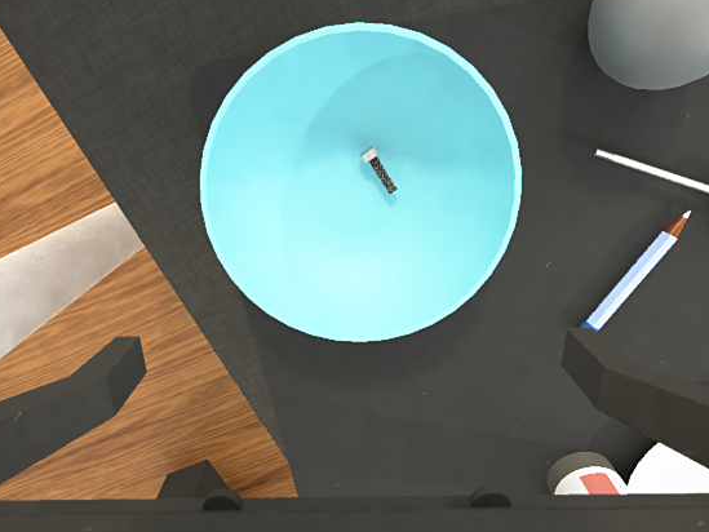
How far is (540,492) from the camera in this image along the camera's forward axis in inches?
14.46

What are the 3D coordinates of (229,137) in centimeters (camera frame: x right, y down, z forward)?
(-6.3, -6.4, 22.8)

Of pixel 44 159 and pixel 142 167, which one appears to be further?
pixel 44 159

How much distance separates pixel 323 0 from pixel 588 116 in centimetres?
16.0

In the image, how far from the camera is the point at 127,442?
140.1 cm

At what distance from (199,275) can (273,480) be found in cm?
136.5

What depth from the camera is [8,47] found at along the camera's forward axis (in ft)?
3.282

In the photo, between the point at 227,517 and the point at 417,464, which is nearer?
the point at 227,517

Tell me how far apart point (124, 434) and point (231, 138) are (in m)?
1.454

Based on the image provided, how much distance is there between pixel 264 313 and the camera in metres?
0.307

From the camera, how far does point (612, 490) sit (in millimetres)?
319

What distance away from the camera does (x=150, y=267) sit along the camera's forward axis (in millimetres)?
1194

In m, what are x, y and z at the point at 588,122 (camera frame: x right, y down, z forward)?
(0.132, -0.082, 0.266)

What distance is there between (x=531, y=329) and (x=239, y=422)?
1243 millimetres

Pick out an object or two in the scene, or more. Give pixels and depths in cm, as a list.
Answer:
- pencil (636, 274): 29.0 cm
- ball (669, 21): 19.3 cm
- bowl (335, 205): 27.7 cm
- bolt (379, 168): 26.1 cm

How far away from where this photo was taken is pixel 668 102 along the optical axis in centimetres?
26.3

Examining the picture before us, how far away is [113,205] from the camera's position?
75.4 centimetres

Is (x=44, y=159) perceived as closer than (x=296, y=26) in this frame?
No
